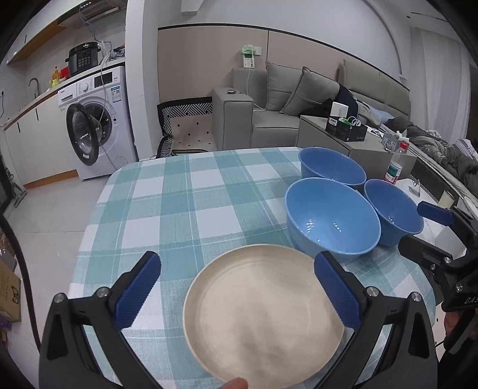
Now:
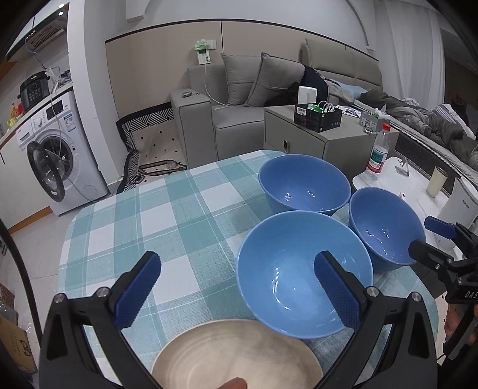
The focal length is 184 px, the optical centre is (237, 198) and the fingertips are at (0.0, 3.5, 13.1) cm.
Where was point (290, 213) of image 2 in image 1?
[321, 179]
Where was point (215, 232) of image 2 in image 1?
[257, 194]
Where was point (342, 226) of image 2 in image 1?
[359, 195]
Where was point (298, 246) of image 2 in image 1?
[324, 208]
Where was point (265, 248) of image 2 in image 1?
[299, 203]
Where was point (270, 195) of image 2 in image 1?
[308, 167]
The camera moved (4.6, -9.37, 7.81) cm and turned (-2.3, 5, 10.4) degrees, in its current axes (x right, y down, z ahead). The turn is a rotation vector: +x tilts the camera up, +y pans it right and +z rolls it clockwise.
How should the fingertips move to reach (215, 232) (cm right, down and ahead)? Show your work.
Match in image 1: (257, 194)
Lens distortion: small
With the camera's turn undone = (257, 194) rotated by (2.3, -5, -10.4) degrees = (239, 185)
Parallax in y = 185 - 232 = -47 px
Pixels from centre = 185 - 198 = -13 px
Depth = (focal length * move down - pixels from centre * move ahead) / parallax = (184 * (-9.37) - (-13) * 7.81) / (-47) = (-1724.08 - (-101.53)) / (-47) = -1622.55 / (-47) = 34.5 cm
Right of the camera ≈ -4.3 cm
Down from the camera ≈ 6.5 cm
From the fingertips = (right, down, depth) - fingertips = (-4.3, 6.5, 34.5) - (0.0, 3.5, 13.1) = (-4.3, 3.0, 21.4) cm
Would the fingertips close on that exact spot? no
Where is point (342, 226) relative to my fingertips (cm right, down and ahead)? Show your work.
Match in image 1: (359, 195)
Lens distortion: too large to triangulate
Estimated depth ≈ 22.1 cm
Right of the camera ≈ 14.3 cm
Down from the camera ≈ 3.8 cm
From the fingertips = (right, down, depth) - fingertips = (14.3, 3.8, 22.1) - (0.0, 3.5, 13.1) = (14.3, 0.3, 9.0) cm
Would the fingertips close on that exact spot? no
